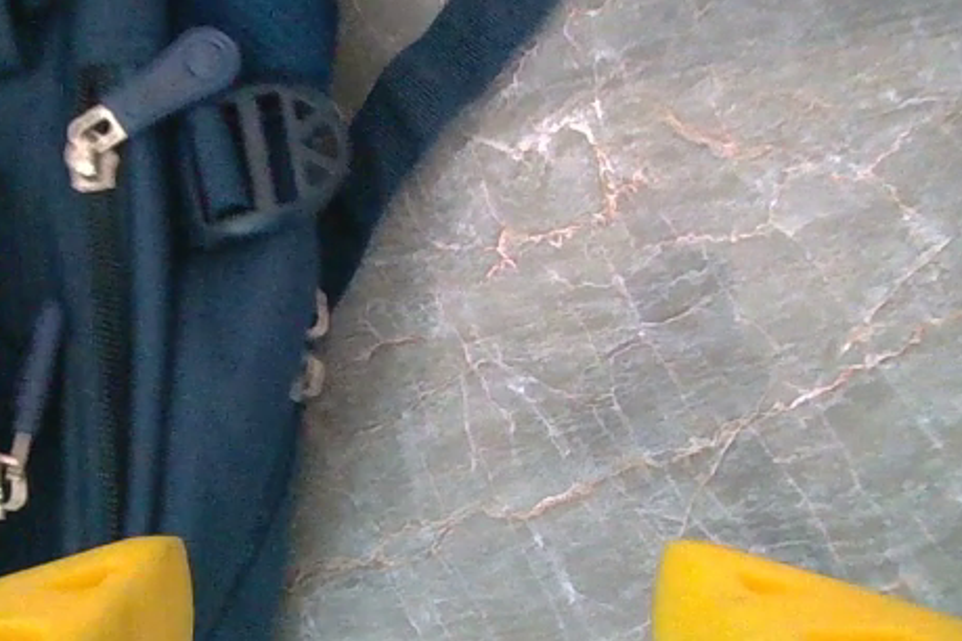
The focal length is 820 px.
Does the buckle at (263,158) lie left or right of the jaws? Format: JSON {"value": "left"}
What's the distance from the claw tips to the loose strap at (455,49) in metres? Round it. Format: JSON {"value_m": 0.16}
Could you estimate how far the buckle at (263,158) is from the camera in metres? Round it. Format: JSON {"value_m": 0.18}
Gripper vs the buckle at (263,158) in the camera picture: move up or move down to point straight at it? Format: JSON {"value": "up"}
